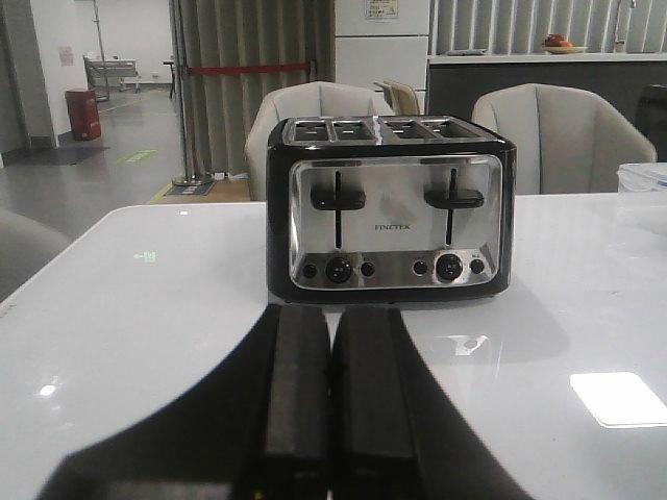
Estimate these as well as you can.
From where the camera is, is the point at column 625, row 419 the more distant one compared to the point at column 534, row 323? Nope
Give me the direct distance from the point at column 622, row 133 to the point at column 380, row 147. 1144 millimetres
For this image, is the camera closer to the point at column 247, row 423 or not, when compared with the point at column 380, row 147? Yep
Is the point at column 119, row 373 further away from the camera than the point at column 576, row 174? Nope
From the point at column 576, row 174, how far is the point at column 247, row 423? 1519 millimetres
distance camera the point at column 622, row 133 1368 millimetres
